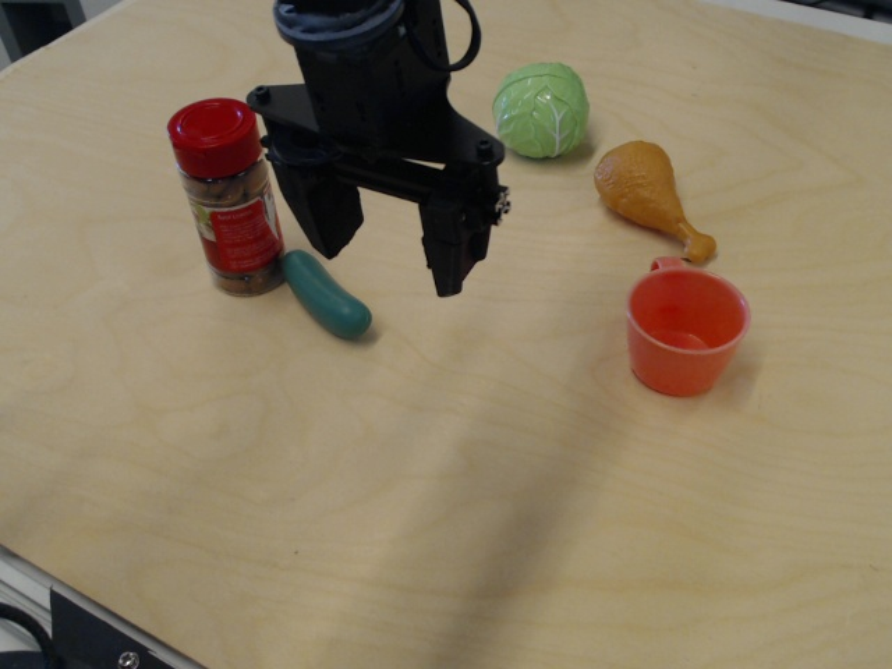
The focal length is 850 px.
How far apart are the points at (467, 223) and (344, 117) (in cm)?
5.4
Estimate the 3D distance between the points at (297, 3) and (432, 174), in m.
0.07
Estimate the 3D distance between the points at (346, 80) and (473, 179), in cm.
5.2
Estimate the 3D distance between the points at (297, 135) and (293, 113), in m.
0.01
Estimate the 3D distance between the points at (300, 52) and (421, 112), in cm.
4.6
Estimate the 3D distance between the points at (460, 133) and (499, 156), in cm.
1.9
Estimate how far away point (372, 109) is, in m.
0.27
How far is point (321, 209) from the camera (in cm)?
32.5
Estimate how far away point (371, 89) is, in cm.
26.0
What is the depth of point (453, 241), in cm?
28.9
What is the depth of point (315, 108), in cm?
27.8
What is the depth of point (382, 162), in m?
0.30
